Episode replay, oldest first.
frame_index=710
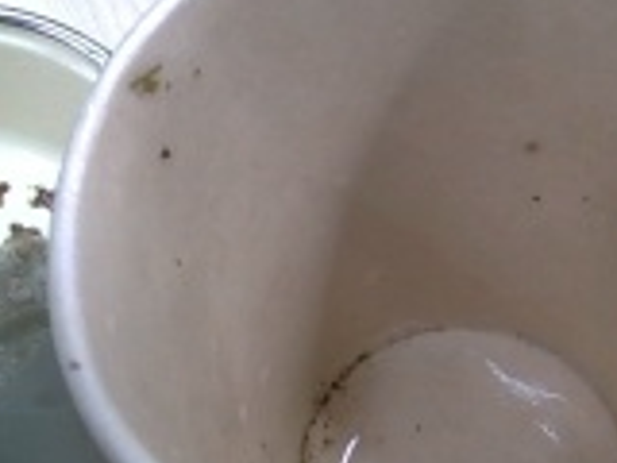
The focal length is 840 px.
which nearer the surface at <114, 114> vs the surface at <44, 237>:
The surface at <114, 114>.
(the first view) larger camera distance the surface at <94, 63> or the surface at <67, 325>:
The surface at <94, 63>.
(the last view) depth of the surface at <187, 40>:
8.5 centimetres.
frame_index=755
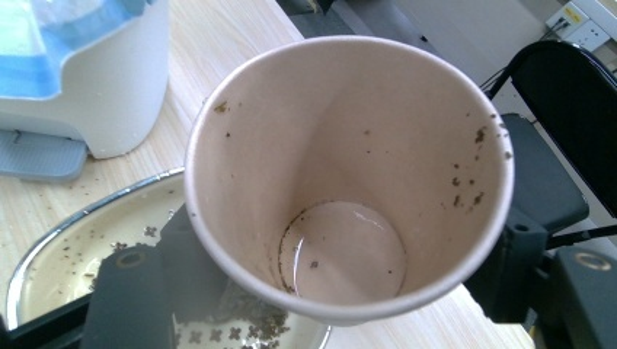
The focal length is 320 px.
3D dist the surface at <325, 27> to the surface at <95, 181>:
152.6 centimetres.
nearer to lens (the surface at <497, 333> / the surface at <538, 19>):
The surface at <497, 333>.
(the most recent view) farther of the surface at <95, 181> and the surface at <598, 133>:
The surface at <598, 133>.
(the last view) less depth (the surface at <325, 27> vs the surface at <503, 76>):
The surface at <503, 76>.
